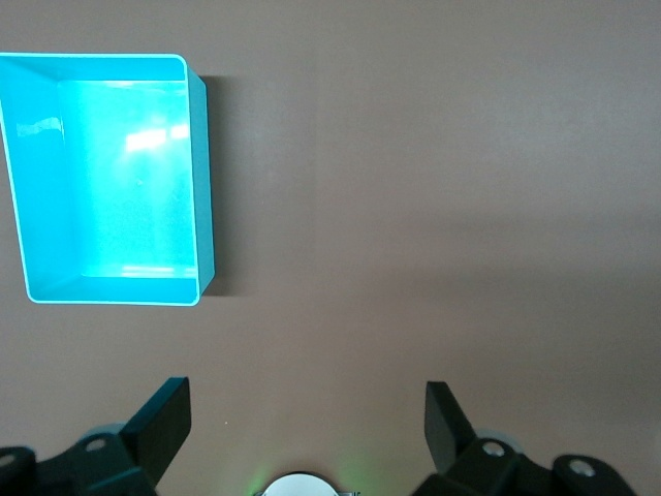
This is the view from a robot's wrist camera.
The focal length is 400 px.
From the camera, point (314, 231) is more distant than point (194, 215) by 0.116 m.
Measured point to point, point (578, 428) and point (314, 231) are 0.568 m apart.
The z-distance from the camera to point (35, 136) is 0.540 m.
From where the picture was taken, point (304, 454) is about 0.703 m away.
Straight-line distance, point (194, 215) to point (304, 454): 0.465 m.
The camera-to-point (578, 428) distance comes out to 0.686 m.
